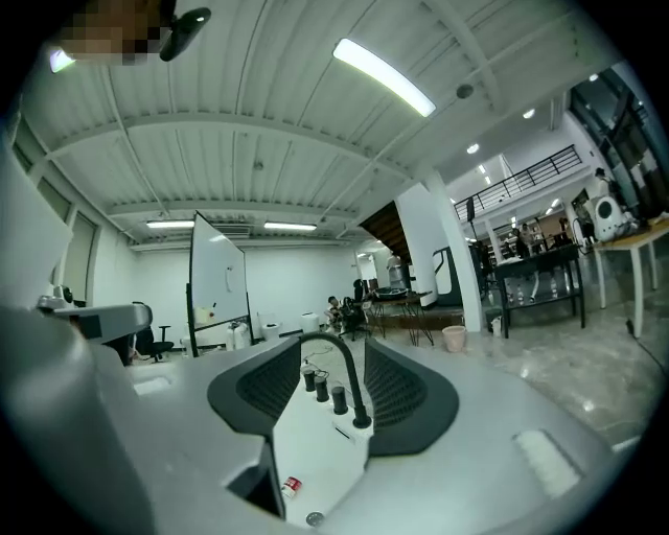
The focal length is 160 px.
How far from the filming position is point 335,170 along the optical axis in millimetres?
2357

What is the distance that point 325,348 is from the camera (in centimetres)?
245.1

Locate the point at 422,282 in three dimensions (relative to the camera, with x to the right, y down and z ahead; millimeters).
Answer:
(1677, 365, 2701)

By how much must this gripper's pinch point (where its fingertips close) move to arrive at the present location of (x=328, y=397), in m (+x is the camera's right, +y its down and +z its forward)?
(-0.009, 0.438, 0.366)

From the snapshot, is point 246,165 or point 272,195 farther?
point 272,195

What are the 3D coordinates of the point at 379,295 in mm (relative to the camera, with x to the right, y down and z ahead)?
(563, 386, 1829)

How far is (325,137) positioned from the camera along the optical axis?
1622mm

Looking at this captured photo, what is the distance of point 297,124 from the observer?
1452mm

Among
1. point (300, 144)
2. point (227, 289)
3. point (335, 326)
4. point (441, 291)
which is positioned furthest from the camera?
point (335, 326)

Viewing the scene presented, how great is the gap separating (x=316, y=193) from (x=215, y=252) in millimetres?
2186

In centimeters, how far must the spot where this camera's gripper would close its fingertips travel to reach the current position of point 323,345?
290.6

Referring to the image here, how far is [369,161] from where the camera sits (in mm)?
1997

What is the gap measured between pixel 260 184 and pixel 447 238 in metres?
3.071

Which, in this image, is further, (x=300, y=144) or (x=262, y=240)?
(x=262, y=240)

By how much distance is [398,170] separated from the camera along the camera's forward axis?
2285 millimetres

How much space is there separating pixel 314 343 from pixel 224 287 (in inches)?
81.58

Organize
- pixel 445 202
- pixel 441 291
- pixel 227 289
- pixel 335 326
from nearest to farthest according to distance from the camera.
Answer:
pixel 227 289
pixel 445 202
pixel 441 291
pixel 335 326

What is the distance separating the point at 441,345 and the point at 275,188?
11.451 feet

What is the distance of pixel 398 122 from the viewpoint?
5.029 feet

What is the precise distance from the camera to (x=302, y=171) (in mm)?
2265

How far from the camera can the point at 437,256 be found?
2626mm

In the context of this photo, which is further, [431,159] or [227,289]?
[431,159]

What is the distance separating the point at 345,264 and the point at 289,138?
12.803 feet

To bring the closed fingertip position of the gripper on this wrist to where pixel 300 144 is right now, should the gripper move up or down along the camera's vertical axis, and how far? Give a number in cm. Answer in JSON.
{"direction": "up", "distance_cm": 159.9}

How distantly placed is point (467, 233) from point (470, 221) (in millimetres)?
4870

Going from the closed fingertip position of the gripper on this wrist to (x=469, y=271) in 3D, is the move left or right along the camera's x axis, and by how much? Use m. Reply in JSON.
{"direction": "right", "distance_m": 1.889}

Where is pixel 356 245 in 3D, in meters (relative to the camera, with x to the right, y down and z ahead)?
(0.771, -0.587, 5.025)
